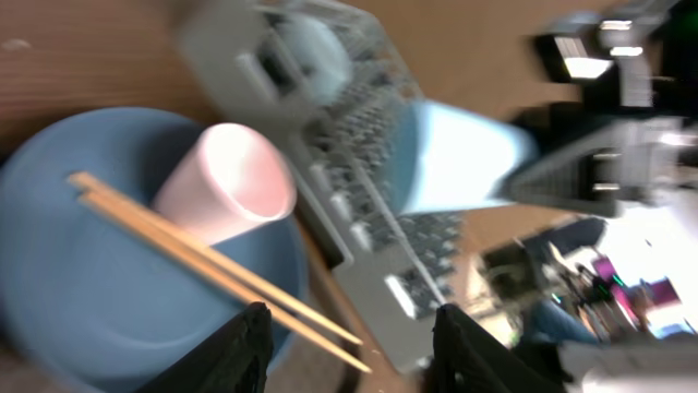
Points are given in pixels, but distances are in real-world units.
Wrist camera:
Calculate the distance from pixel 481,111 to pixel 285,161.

~62.3 cm

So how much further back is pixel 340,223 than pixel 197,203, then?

~16.0 cm

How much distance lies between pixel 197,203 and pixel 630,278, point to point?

~311.0 cm

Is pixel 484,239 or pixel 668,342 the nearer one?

pixel 668,342

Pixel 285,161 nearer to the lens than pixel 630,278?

yes

